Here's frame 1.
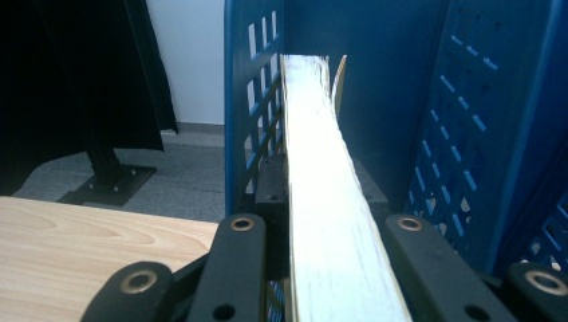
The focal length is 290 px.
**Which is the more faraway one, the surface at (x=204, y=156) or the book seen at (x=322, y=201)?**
Seen from the camera, of the surface at (x=204, y=156) and the book seen at (x=322, y=201) the further one is the surface at (x=204, y=156).

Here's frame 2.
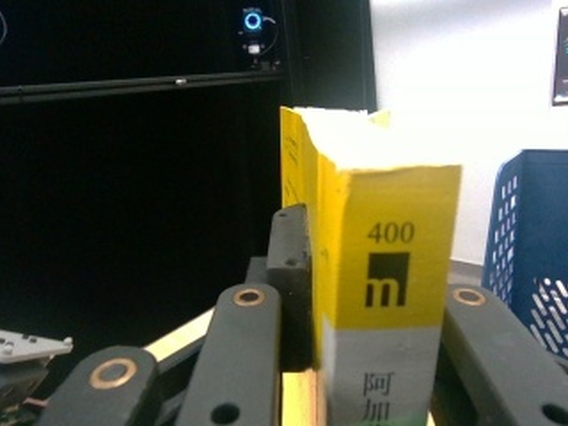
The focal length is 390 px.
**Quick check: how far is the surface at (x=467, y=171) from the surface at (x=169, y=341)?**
distance from the surface at (x=467, y=171) to the surface at (x=169, y=341) is roughly 5.2ft

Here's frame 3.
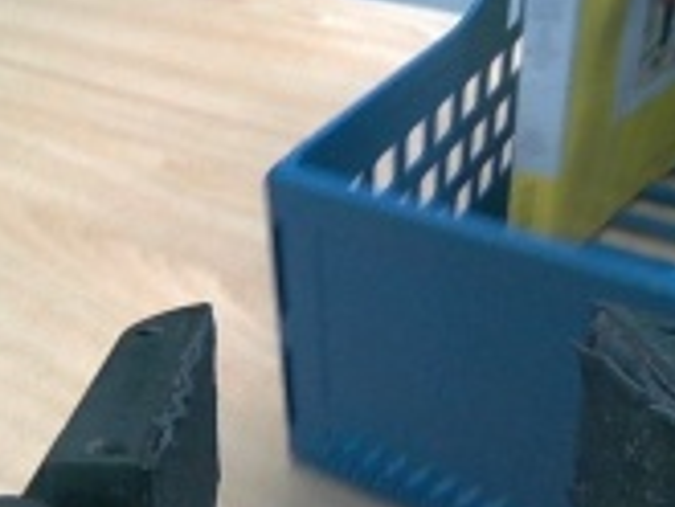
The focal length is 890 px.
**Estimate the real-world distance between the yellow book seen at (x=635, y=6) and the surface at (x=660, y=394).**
The yellow book seen at (x=635, y=6) and the surface at (x=660, y=394) sit about 0.7ft from each other.

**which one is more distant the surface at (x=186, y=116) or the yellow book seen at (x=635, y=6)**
Comparing the yellow book seen at (x=635, y=6) and the surface at (x=186, y=116), the more distant object is the surface at (x=186, y=116).

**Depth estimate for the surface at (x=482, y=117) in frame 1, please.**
The image puts the surface at (x=482, y=117) in frame 1 at a depth of 0.3ft.

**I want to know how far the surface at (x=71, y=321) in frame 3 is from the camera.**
The scene depth at the surface at (x=71, y=321) in frame 3 is 0.9ft.

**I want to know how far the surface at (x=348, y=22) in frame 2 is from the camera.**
The estimated depth of the surface at (x=348, y=22) in frame 2 from the camera is 5.3ft.

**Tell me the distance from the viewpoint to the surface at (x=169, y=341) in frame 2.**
The scene depth at the surface at (x=169, y=341) in frame 2 is 2.1ft.

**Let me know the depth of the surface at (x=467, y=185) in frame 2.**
Relative to the camera, the surface at (x=467, y=185) in frame 2 sits at a depth of 5.8ft.

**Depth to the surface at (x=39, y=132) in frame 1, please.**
The image puts the surface at (x=39, y=132) in frame 1 at a depth of 4.1ft.

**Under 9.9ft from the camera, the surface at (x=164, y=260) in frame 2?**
Yep

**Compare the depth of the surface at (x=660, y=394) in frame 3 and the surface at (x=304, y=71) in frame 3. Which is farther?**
Out of the surface at (x=660, y=394) in frame 3 and the surface at (x=304, y=71) in frame 3, the one further from the camera is the surface at (x=304, y=71) in frame 3.

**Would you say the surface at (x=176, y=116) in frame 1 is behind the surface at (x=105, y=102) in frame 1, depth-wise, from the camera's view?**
Yep

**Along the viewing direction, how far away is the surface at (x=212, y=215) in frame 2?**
The z-distance from the camera to the surface at (x=212, y=215) in frame 2 is 5.2ft.

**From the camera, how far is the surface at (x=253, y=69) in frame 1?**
From where the picture was taken, the surface at (x=253, y=69) in frame 1 is about 0.4ft away.

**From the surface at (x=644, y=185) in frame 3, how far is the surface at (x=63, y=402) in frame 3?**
The surface at (x=63, y=402) in frame 3 lies at a distance from the surface at (x=644, y=185) in frame 3 of about 0.7ft.

